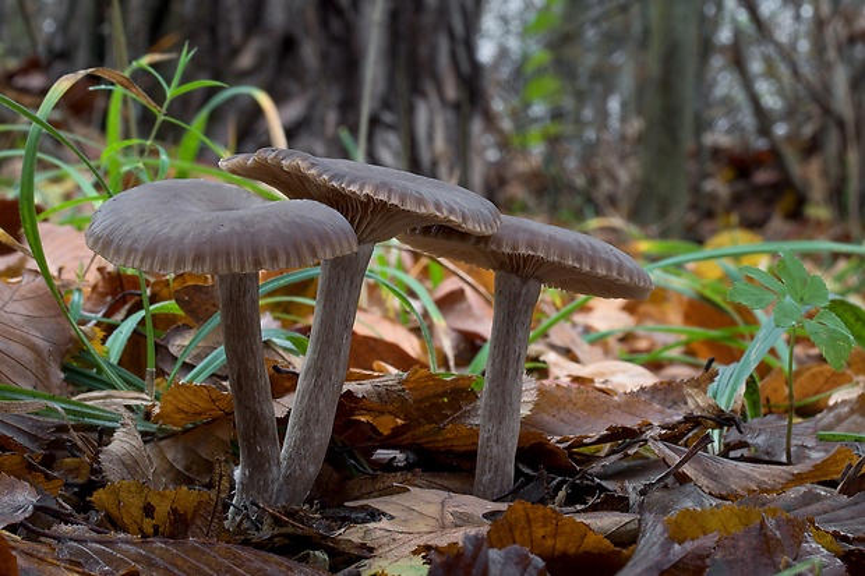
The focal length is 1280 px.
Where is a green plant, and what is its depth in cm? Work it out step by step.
Pixel: (794, 315)
Opposite edges: (783, 251), (791, 460)
Size in pixels = sqrt((791 - 783)**2 + (460 - 251)**2) = 209 px
Physical size ~ 5.0 cm
Distance = focal length * physical size / size in pixels = 1280 * 5.0 / 209 = 30.6 cm
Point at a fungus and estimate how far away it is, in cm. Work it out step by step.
Pixel: (236, 267)
Opposite edges: (189, 180), (272, 501)
Size in pixels = sqrt((272 - 189)**2 + (501 - 180)**2) = 332 px
Physical size ~ 6.7 cm
Distance = focal length * physical size / size in pixels = 1280 * 6.7 / 332 = 25.8 cm
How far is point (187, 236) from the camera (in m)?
0.251
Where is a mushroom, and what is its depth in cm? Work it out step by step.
Pixel: (345, 274)
Opposite edges: (289, 502), (375, 168)
Size in pixels = sqrt((375 - 289)**2 + (502 - 168)**2) = 345 px
Physical size ~ 8.0 cm
Distance = focal length * physical size / size in pixels = 1280 * 8.0 / 345 = 29.7 cm
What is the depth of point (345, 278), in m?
0.297
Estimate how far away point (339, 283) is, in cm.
29.6
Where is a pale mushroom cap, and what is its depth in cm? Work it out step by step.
Pixel: (367, 193)
Opposite edges: (219, 162), (498, 223)
Size in pixels = sqrt((498 - 219)**2 + (223 - 162)**2) = 286 px
Physical size ~ 6.2 cm
Distance = focal length * physical size / size in pixels = 1280 * 6.2 / 286 = 27.7 cm
